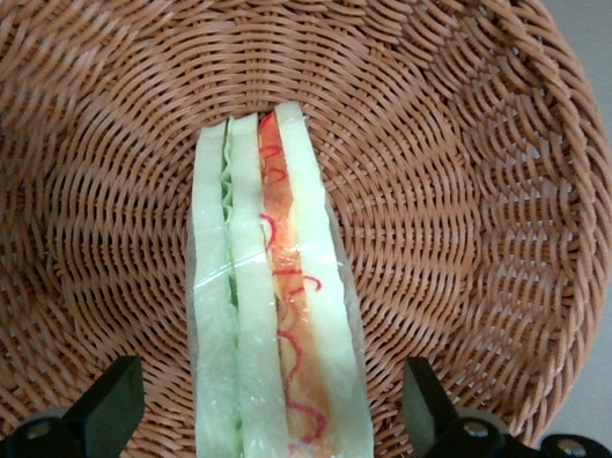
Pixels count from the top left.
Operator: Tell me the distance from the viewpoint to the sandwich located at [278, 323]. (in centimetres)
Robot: 14.1
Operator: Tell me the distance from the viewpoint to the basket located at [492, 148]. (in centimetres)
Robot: 20.8
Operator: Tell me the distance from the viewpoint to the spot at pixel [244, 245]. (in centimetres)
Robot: 15.5
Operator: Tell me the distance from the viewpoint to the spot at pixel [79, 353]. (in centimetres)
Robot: 22.9
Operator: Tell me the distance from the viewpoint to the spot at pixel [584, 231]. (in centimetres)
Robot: 18.1
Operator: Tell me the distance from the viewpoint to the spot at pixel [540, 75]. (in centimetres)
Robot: 17.3
